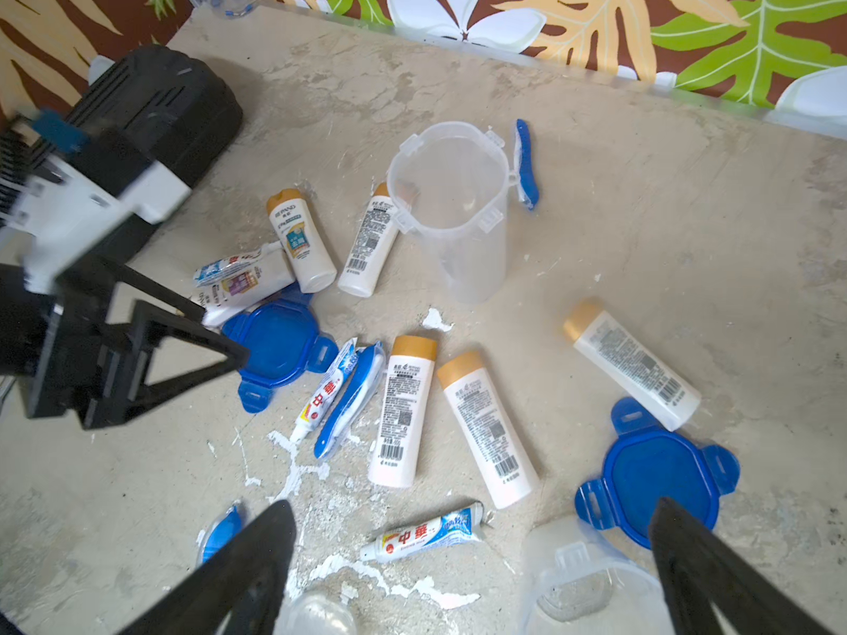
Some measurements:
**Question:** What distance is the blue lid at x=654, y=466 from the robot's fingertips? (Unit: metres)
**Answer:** 0.251 metres from the fingertips.

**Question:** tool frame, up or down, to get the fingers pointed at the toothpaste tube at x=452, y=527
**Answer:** The gripper should go down.

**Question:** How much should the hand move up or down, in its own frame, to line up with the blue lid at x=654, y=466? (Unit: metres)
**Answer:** Move the gripper 0.142 metres down.

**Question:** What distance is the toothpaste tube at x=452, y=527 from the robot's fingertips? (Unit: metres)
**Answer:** 0.218 metres from the fingertips.

